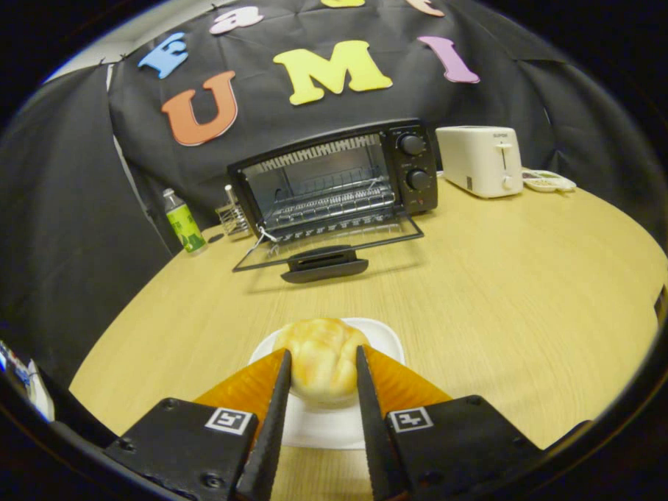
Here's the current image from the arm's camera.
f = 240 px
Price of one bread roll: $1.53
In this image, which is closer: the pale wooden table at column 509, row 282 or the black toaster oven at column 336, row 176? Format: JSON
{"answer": "pale wooden table"}
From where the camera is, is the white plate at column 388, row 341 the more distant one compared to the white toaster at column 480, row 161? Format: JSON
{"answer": false}
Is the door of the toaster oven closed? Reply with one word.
No
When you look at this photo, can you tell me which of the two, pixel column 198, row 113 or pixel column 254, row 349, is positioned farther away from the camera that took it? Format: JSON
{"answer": "pixel column 198, row 113"}
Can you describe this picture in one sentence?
A gripper holds a golden bread roll over a white plate on a pale wooden table, with an open black toaster oven and a white toaster behind it and colorful letters on a black curtain.
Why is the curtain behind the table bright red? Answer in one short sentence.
The curtain is black, not red.
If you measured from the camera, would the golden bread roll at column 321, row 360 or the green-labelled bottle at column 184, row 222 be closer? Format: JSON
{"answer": "golden bread roll"}
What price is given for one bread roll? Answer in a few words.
$1.53
